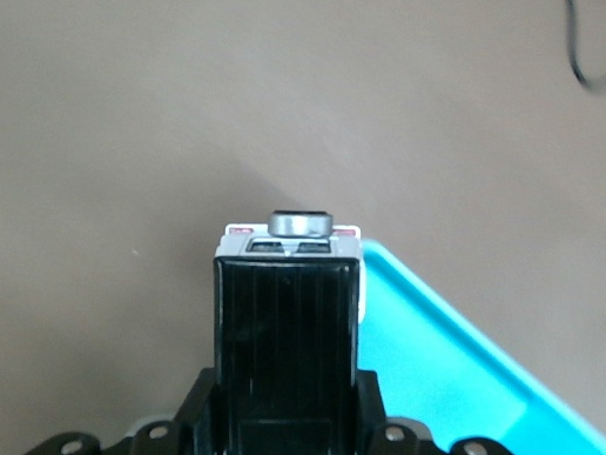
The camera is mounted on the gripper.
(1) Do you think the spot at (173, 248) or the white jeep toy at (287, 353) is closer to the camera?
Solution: the white jeep toy at (287, 353)
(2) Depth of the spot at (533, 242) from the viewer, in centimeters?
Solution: ~37.4 centimeters
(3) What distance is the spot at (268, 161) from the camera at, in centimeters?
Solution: ~36.5 centimeters
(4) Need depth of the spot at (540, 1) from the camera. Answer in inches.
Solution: ~14.0 inches
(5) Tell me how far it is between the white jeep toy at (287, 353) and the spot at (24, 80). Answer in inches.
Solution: ~13.4 inches
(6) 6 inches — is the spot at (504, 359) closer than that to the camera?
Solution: no
